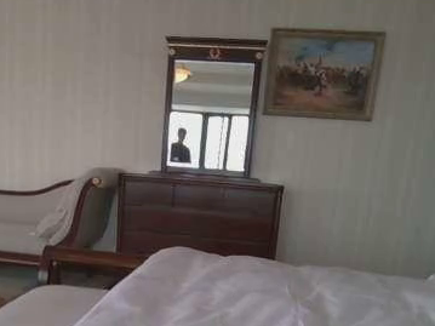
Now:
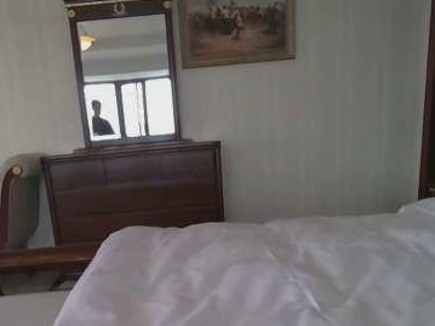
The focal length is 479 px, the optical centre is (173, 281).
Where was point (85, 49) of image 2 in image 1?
[180, 81]
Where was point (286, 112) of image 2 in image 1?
[354, 169]
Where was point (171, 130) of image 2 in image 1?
[241, 168]
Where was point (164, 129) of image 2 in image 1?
[236, 165]
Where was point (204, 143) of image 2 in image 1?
[269, 185]
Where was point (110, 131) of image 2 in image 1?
[187, 159]
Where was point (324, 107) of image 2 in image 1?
[392, 170]
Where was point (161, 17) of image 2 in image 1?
[252, 65]
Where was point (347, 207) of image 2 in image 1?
[399, 269]
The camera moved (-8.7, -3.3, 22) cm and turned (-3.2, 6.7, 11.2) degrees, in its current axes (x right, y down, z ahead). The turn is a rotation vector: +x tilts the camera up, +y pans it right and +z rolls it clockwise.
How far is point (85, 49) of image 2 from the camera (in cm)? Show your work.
Match in image 1: (180, 81)
Lens distortion: small
Without the rotation = (180, 81) rotated by (3.2, -6.7, -11.2) degrees = (80, 55)
Shift in y = 55 − 49 = 6 px, too small to triangulate
Estimated depth ≈ 327.0 cm
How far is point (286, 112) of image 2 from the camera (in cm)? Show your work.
Match in image 1: (354, 169)
Lens distortion: small
Without the rotation = (354, 169) rotated by (3.2, -6.7, -11.2) degrees = (268, 118)
Shift in x = 268 − 286 = -18 px
Pixels from centre = 268 − 173 = 95 px
Depth = (focal length × move right − pixels from centre × move ahead) ÷ shift = (479 × (-8.7) − 95 × 22) ÷ (-18) = (-4167.3 − 2090) ÷ (-18) = -6257.3 ÷ (-18) = 347.6 cm
